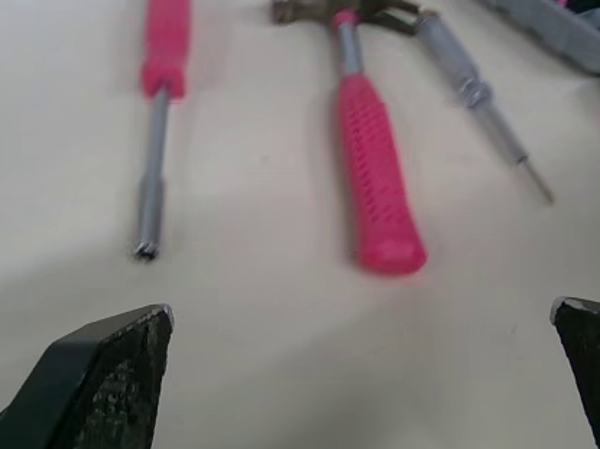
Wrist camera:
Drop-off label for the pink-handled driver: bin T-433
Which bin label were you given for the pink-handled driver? Bin T-433
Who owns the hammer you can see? I can't tell from the photo who owns the hammer.
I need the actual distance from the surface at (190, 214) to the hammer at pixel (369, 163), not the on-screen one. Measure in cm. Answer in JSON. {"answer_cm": 6.4}
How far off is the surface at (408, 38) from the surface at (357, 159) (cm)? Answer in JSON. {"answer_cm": 9.9}
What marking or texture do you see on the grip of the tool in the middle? Rows of small dimples
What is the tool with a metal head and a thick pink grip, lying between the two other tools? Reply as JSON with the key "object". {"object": "hammer"}
